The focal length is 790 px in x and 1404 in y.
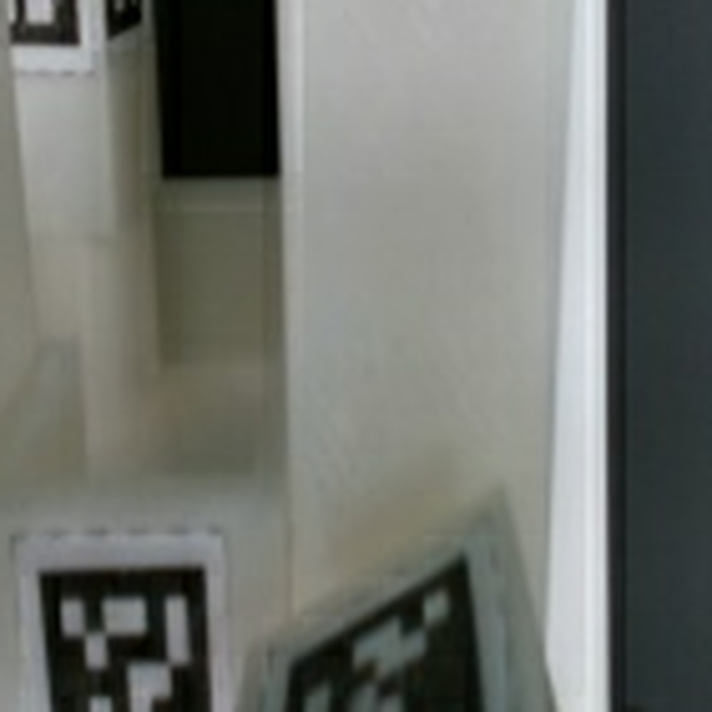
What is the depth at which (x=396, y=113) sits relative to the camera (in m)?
0.088

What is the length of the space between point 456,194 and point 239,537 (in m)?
0.036

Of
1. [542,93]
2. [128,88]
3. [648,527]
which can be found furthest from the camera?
[648,527]

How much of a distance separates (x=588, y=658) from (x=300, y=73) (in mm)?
105

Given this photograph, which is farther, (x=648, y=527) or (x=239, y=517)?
(x=648, y=527)

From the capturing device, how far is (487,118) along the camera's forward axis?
87 millimetres

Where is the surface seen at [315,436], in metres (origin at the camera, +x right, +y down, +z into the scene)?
(-0.005, 0.005, 0.095)

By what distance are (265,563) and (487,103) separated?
1.62 inches

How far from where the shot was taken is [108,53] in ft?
0.538

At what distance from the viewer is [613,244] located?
0.186 metres

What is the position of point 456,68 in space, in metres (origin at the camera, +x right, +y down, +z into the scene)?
(0.011, -0.018, 0.086)

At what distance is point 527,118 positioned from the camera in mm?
87

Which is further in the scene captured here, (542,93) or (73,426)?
(73,426)

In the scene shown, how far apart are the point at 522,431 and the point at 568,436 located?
73mm

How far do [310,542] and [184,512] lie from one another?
1.6 centimetres

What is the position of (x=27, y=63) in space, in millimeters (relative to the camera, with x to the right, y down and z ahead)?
(-66, -33, 161)

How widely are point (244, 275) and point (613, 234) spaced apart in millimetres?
87

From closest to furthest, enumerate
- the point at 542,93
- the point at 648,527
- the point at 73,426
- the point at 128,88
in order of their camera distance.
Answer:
1. the point at 542,93
2. the point at 73,426
3. the point at 128,88
4. the point at 648,527

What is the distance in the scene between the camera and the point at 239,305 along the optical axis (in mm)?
194

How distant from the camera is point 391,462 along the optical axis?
95 millimetres

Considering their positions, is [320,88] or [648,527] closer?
[320,88]

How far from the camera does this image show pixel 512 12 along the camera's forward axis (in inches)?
3.35

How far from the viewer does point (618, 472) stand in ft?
0.645
